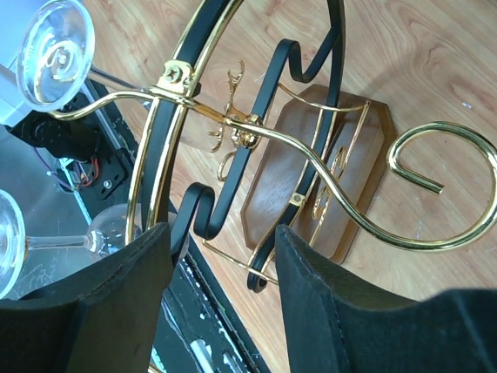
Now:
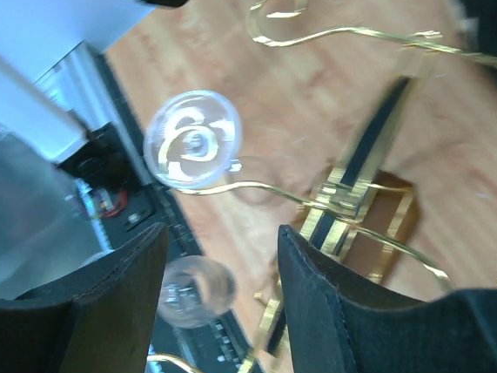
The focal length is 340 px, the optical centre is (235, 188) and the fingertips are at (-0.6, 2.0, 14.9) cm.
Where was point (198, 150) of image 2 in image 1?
[64, 67]
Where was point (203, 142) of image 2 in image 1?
[68, 58]
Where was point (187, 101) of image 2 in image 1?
[50, 13]
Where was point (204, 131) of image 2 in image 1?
[69, 46]
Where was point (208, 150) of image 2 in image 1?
[73, 65]
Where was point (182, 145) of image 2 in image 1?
[52, 65]
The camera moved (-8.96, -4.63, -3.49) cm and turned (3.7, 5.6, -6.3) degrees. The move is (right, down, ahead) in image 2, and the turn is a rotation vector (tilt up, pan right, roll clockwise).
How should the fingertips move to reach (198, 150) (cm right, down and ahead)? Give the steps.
Same point in image 1: (64, 67)
Lens distortion: small
Without the rotation = (64, 67) rotated by (-3.7, -5.6, 6.3) degrees = (39, 65)
Shift in x = 39 - 198 = -159 px
Pixels from centre = 39 - 235 = -196 px
Depth = (focal length * move right - pixels from centre * move ahead) / shift = (340 * (-8.96) - (-196) * (-3.49)) / (-159) = (-3046.4 - 684.04) / (-159) = -3730.44 / (-159) = 23.5 cm
Right of the camera = (x - centre x) * depth / focal length = (198 - 235) * 23.5 / 340 = -2.6 cm
Down from the camera = (y - centre y) * depth / focal length = (150 - 188) * 23.5 / 340 = -2.6 cm
Offset = (right, down, depth) - fingertips = (-2.6, -2.6, 23.5) - (-0.6, 2.0, 14.9) = (-2.0, -4.6, 8.6) cm
If I closed now, would that point be between the fingertips? no
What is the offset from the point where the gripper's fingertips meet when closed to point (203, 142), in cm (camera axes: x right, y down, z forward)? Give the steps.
Same point in image 1: (68, 58)
Lens distortion: small
Without the rotation = (68, 58) rotated by (-3.7, -5.6, 6.3) degrees = (44, 57)
Shift in x = 44 - 203 = -159 px
Pixels from centre = 44 - 235 = -191 px
Depth = (focal length * move right - pixels from centre * move ahead) / shift = (340 * (-8.96) - (-191) * (-3.49)) / (-159) = (-3046.4 - 666.59) / (-159) = -3712.99 / (-159) = 23.4 cm
Right of the camera = (x - centre x) * depth / focal length = (203 - 235) * 23.4 / 340 = -2.2 cm
Down from the camera = (y - centre y) * depth / focal length = (142 - 188) * 23.4 / 340 = -3.2 cm
Offset = (right, down, depth) - fingertips = (-2.2, -3.2, 23.4) - (-0.6, 2.0, 14.9) = (-1.6, -5.2, 8.5) cm
If I closed now, would that point be between the fingertips? no
